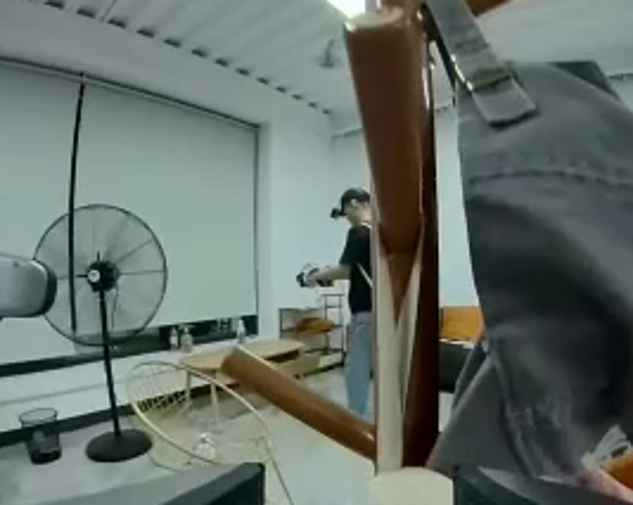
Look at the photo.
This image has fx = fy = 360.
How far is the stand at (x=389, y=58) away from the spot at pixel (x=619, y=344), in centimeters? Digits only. 10.8
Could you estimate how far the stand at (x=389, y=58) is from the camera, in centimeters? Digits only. 8.8
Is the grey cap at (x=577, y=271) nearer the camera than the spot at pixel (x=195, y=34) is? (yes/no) yes
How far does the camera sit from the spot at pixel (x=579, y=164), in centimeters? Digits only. 10.0
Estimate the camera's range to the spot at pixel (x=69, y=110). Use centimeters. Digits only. 242.2
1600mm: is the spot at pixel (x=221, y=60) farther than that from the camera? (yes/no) yes
